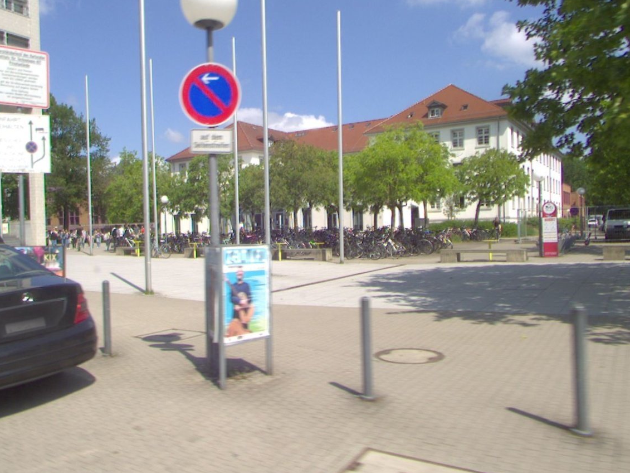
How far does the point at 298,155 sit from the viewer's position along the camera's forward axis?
28723mm

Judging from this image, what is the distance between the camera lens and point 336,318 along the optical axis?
29.8 ft

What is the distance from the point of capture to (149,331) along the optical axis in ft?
26.8

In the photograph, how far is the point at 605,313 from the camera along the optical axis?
8833mm

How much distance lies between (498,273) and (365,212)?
3586 cm

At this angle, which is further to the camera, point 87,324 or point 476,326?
point 476,326

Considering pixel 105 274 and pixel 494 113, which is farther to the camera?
pixel 494 113

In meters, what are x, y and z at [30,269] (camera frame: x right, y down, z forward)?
(-2.76, 0.31, 5.10)

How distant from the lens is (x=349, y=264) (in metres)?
21.8

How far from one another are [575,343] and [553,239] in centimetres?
1653

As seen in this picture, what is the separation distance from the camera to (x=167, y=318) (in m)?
9.41

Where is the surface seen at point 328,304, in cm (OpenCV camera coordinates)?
(24, 130, 1097)

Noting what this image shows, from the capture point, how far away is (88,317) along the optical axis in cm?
517

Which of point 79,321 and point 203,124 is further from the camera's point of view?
point 203,124

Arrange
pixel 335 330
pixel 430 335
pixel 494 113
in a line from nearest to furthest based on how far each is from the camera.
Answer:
pixel 430 335 < pixel 335 330 < pixel 494 113

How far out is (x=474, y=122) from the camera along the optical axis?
57045 millimetres

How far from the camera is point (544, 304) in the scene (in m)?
9.98

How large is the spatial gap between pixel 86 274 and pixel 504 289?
13.4m

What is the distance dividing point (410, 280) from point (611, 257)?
8.18m

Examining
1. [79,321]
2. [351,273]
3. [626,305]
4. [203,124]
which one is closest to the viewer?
[79,321]

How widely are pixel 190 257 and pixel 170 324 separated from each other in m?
18.8

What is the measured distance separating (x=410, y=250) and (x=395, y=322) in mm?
20227

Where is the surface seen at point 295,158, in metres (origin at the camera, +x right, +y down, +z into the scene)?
(-1.06, -3.87, 28.44)
